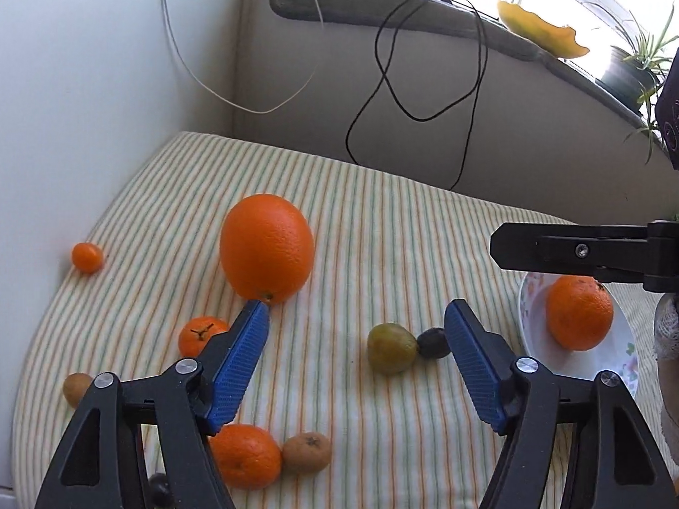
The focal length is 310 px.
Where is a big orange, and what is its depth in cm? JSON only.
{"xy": [266, 246], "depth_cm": 17.7}
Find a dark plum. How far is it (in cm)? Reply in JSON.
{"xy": [432, 341], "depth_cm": 19.4}
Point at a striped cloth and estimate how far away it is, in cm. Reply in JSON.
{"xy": [388, 231], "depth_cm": 27.6}
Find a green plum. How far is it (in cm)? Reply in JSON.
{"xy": [392, 346], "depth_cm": 18.1}
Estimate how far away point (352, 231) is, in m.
0.269
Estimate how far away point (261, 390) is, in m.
0.162
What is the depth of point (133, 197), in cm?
23.1
